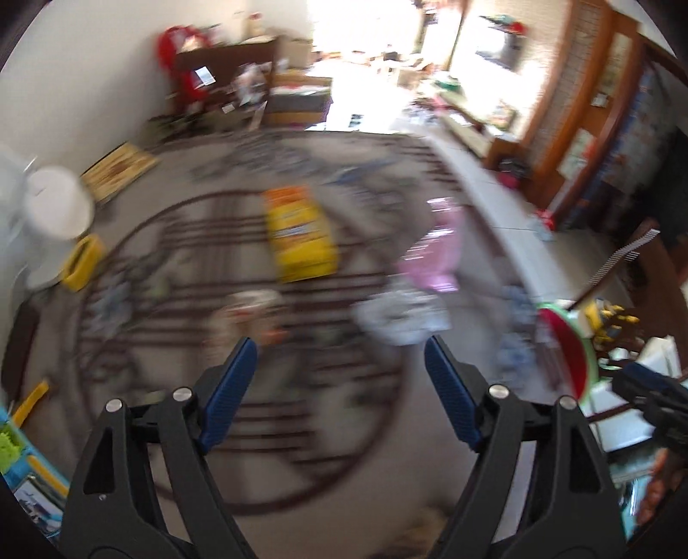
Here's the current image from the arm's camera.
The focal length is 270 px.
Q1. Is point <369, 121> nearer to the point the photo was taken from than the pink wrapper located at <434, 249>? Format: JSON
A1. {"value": false}

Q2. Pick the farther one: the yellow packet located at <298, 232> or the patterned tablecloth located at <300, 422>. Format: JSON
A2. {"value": "yellow packet"}

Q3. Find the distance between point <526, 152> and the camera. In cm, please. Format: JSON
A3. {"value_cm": 193.9}

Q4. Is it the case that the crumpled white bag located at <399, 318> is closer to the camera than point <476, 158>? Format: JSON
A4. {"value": true}

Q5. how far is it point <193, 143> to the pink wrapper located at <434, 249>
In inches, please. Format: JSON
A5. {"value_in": 21.7}

